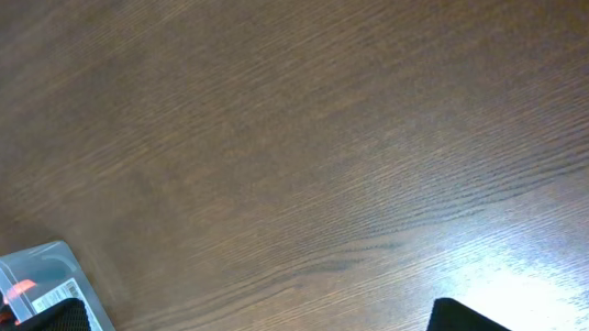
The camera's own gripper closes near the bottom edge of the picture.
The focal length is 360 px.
- Find the left/right offset of the container @ (4, 268) relative to the tips of the gripper.
- 0.191 metres to the left
- By how much should the gripper move forward to bring its tips level with the container @ (4, 268)?
- approx. 0.146 metres
